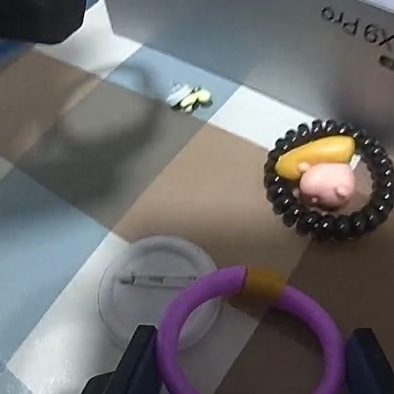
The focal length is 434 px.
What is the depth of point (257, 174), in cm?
16.3
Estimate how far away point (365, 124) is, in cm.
16.3
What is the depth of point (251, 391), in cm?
12.2
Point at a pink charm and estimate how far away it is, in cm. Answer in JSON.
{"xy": [330, 180], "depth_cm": 13.6}
